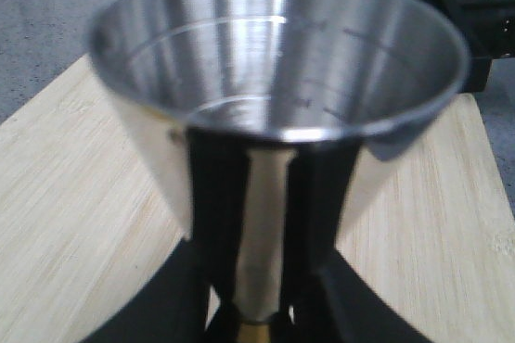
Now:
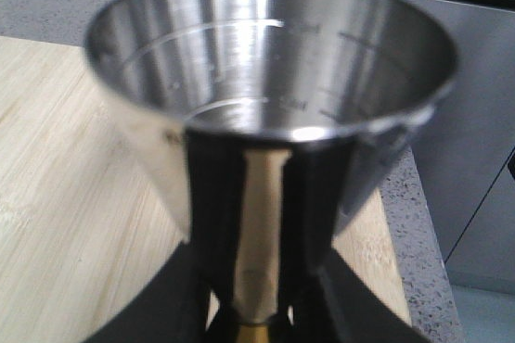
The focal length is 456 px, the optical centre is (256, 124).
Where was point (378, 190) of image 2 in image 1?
[504, 190]
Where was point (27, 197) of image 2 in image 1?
hidden
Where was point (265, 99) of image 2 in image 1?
moved
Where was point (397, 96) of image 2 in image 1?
moved
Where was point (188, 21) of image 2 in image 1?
moved
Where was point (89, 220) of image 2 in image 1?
hidden
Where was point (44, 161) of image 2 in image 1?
hidden
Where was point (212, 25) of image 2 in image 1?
moved
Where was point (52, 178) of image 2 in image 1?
hidden
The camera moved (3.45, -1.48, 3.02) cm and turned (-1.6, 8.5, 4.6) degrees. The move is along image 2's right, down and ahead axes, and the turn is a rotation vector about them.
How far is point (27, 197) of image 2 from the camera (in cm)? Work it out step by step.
Match in image 1: hidden, so can't triangulate
Estimated depth ~ 20.8 cm
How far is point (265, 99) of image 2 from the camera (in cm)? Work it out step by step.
Match in image 1: it moved, so can't triangulate
Estimated depth ~ 11.3 cm
